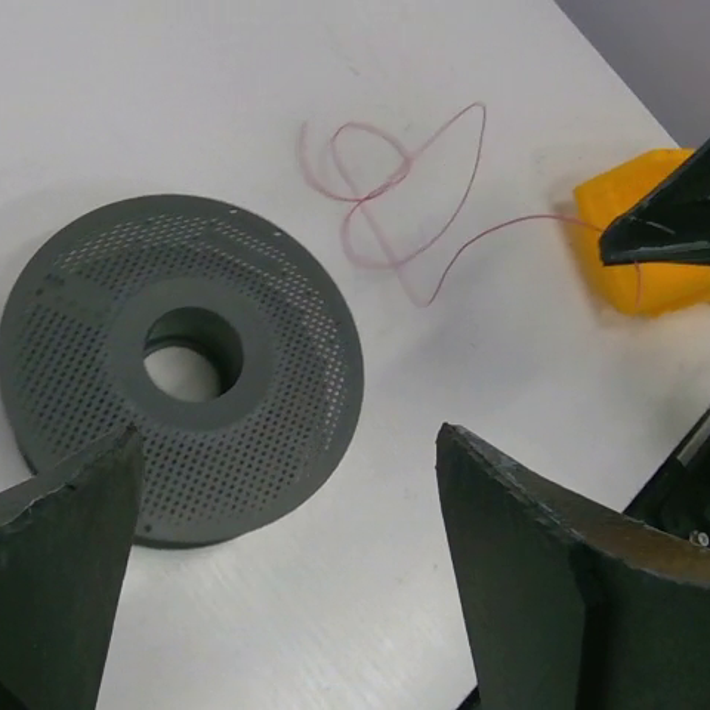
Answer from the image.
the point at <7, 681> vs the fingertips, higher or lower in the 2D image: lower
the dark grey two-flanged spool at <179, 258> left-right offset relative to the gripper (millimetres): left 67
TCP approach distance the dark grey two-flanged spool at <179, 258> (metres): 0.198
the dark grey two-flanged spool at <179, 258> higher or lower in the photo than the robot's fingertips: higher
